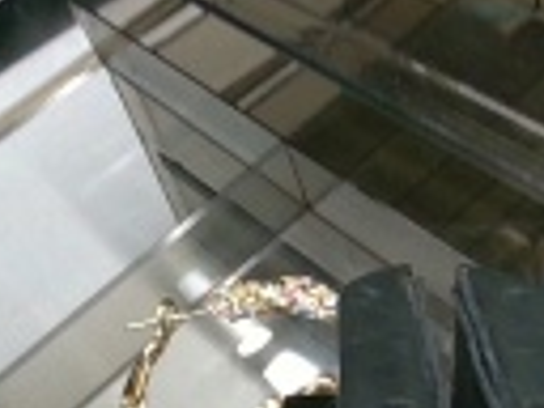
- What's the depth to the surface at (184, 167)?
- 23.6 cm.
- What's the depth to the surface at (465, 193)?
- 14.2 cm.
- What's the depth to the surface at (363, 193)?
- 15.6 cm.
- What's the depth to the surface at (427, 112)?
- 13.5 cm.
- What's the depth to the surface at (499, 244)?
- 13.9 cm.
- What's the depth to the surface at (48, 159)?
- 31.9 cm.
